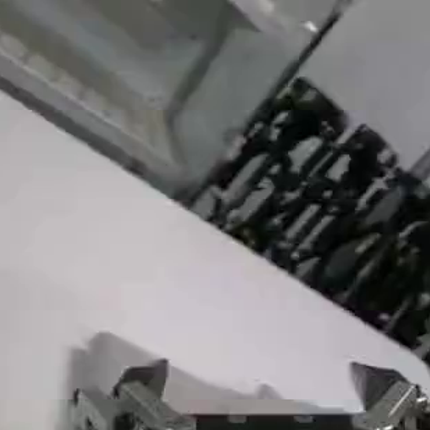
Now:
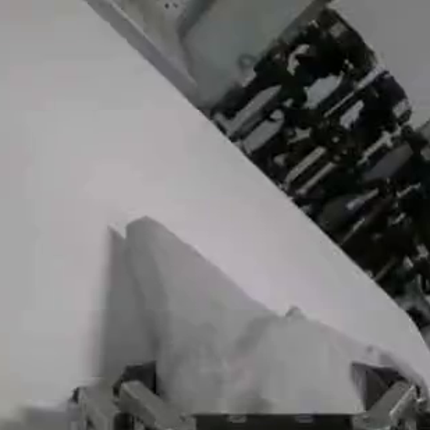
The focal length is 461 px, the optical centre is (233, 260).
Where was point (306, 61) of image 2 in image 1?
[286, 128]
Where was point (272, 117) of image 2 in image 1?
[259, 186]
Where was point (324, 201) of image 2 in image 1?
[329, 250]
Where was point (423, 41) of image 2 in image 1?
[400, 87]
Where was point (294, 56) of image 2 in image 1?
[275, 124]
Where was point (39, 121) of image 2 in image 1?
[14, 258]
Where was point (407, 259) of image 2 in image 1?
[423, 295]
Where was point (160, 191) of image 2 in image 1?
[132, 293]
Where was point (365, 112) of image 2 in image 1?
[351, 163]
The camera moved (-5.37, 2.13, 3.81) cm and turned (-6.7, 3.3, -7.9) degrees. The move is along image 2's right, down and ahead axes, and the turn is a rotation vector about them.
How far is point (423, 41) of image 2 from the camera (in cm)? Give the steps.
In image 1: (400, 87)
Lens distortion: small
Without the rotation = (400, 87) rotated by (6.7, -3.3, 7.9) degrees = (404, 51)
Disparity in x = 404 - 423 = -19 px
Pixels from centre = 404 - 233 = 171 px
Depth = (focal length * move right - pixels from centre * move ahead) / disparity = (461 * (-5.37) - 171 * 3.81) / (-19) = (-2475.57 - 651.51) / (-19) = -3127.08 / (-19) = 164.6 cm
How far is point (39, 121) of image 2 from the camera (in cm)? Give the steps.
In image 1: (14, 258)
Lens distortion: small
Without the rotation = (14, 258) rotated by (6.7, -3.3, 7.9) degrees = (-16, 170)
Disparity in x = -16 - 39 = -55 px
Pixels from centre = -16 - 233 = -249 px
Depth = (focal length * move right - pixels from centre * move ahead) / disparity = (461 * (-5.37) - (-249) * 3.81) / (-55) = (-2475.57 - (-948.69)) / (-55) = -1526.88 / (-55) = 27.8 cm
